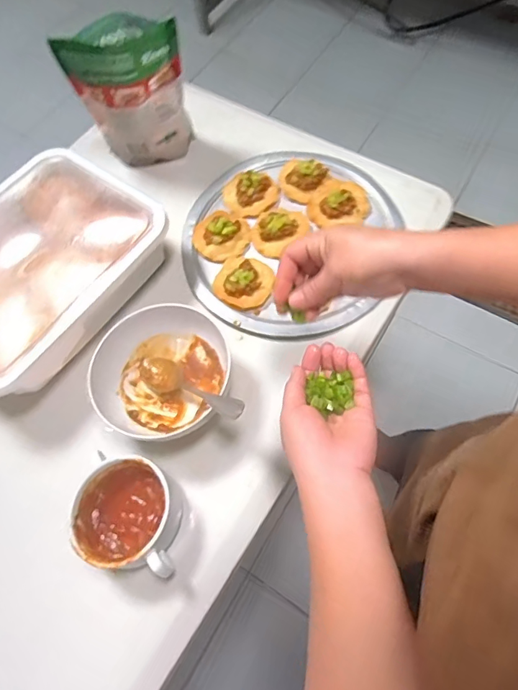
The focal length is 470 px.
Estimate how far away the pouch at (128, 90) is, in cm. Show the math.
Opposite edges: (110, 13), (134, 167)
Physical size ≈ 22.6 cm
Size in the image = sqrt((134 - 110)^2 + (167 - 13)^2) = 156 px
Depth = focal length * physical size / size in the image = 470 * 22.6 / 156 = 68.1 cm
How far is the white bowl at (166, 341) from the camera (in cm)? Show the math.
Opposite edges: (88, 372), (230, 372)
Physical size ≈ 16.7 cm
Size in the image = 230 - 88 = 142 px
Depth = focal length * physical size / size in the image = 470 * 16.7 / 142 = 55.3 cm
